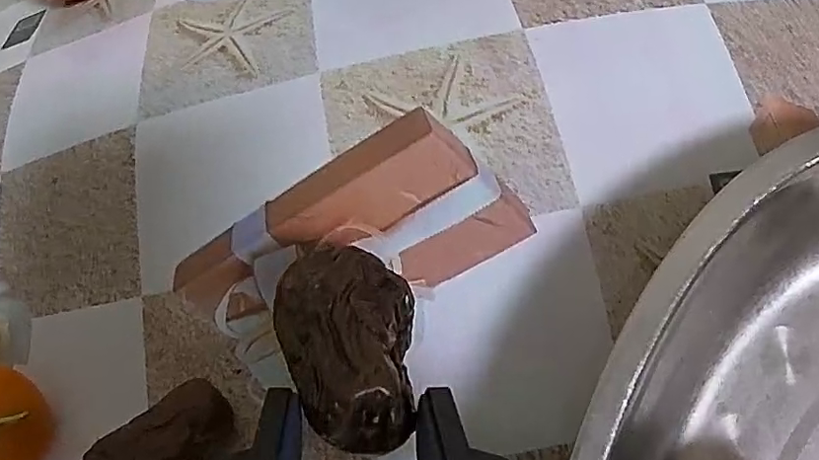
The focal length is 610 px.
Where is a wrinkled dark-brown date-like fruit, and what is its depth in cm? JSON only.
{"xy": [340, 314], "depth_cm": 12.7}
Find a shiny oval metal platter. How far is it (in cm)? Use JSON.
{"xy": [768, 341], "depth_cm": 13.1}
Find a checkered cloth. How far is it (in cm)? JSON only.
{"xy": [598, 34], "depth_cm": 16.8}
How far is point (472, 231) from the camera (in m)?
0.160
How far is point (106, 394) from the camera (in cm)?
17.1
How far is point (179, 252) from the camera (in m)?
0.179
